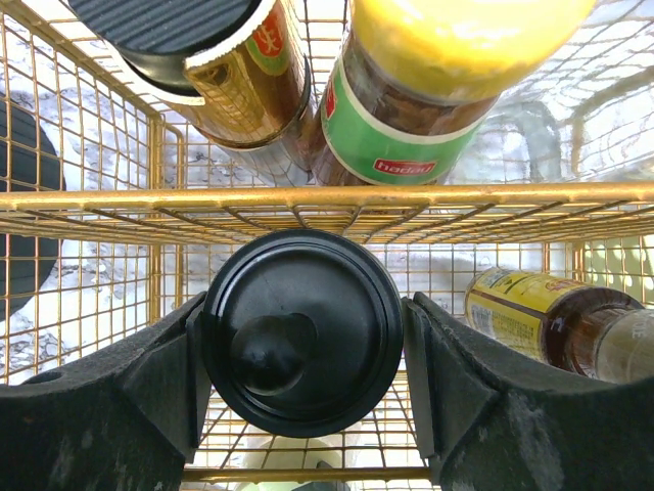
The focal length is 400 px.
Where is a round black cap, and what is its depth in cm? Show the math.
Position in the image: (302, 319)
Edge pixels: (302, 230), (302, 437)
Apparent span = 437 - 230 = 207 px
True span ~ 6.3 cm
Distance = focal length * true span / apparent span = 400 * 6.3 / 207 = 12.2 cm
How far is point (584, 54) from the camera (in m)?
0.271
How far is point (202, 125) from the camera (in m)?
0.103
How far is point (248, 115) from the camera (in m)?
0.097
